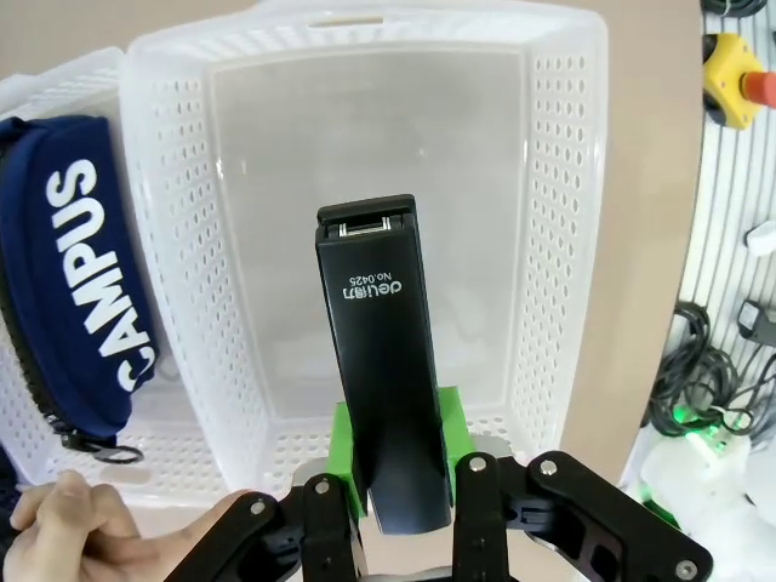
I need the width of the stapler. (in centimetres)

2.7 cm

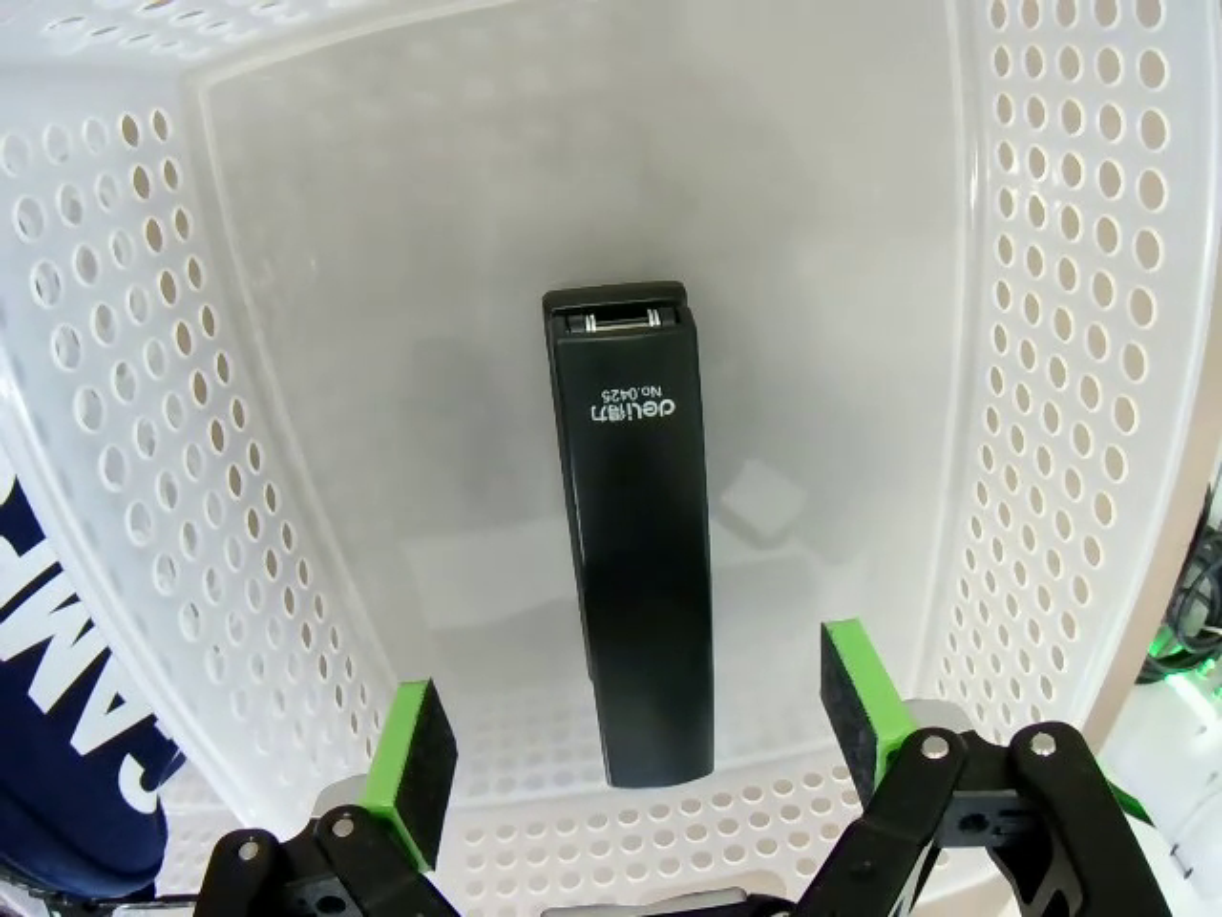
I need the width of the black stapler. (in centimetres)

2.7 cm

